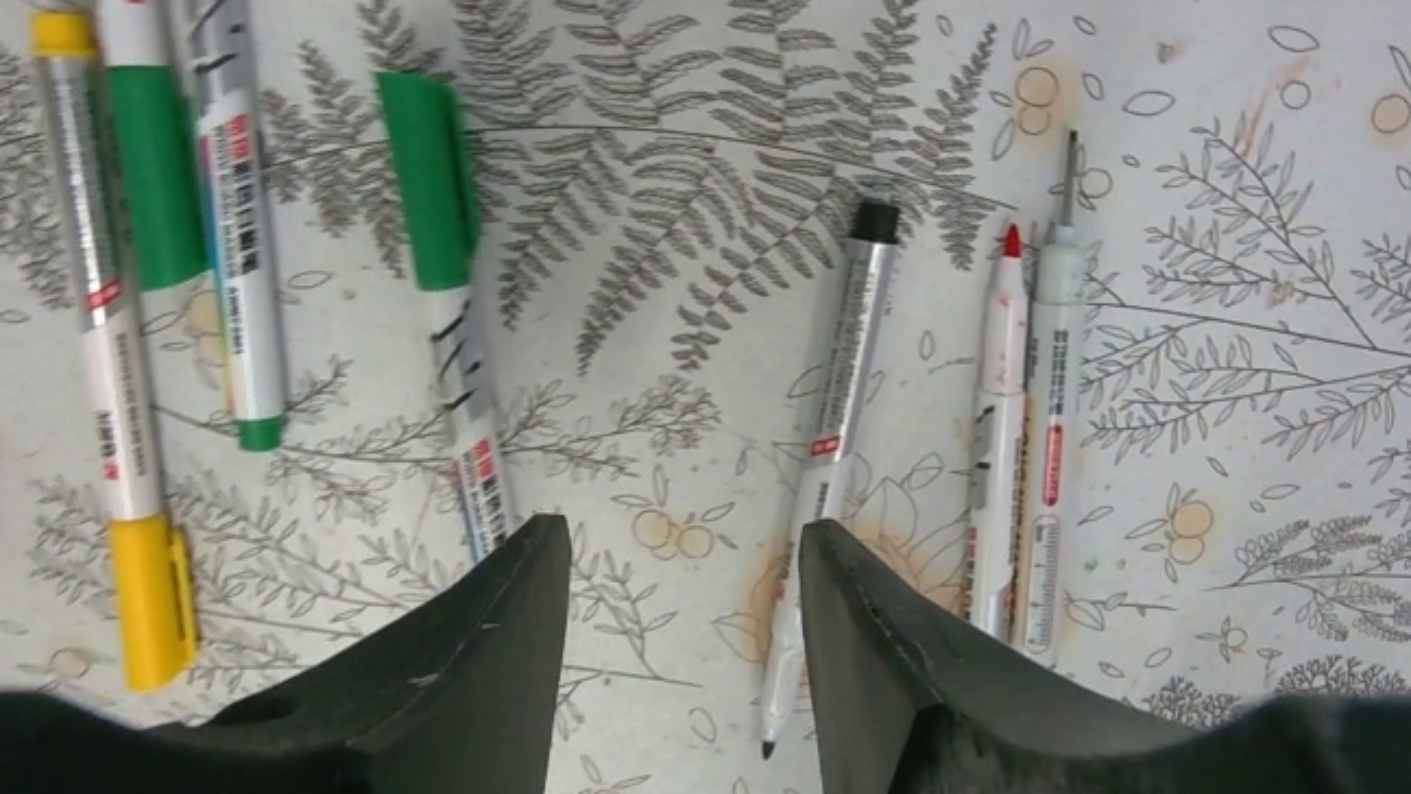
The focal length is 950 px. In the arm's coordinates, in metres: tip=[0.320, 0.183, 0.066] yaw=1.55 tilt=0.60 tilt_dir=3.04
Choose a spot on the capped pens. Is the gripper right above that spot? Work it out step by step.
Capped pens: at (153, 140)
Spot straight below the gripper: (671, 428)
Gap right in the image ≈ -0.097 m
Gap up in the image ≈ 0.063 m
Image right, in the arm's axes = (cos(yaw), sin(yaw)) = (cos(1.55), sin(1.55)) = (0.021, 1.000)
Image up, in the arm's axes = (-sin(yaw), cos(yaw)) = (-1.000, 0.021)
Move = gap right × image right + gap up × image up = -0.097 × (0.021, 1.000) + 0.063 × (-1.000, 0.021) = (-0.065, -0.096) m
Target = tip + move = (0.320, 0.183) + (-0.065, -0.096) = (0.255, 0.087) m
Distance to move = √((-0.065)² + (-0.096)²) = 0.116 m
Lined up (within 0.02 m)? 0.116 ≥ 0.02, so no
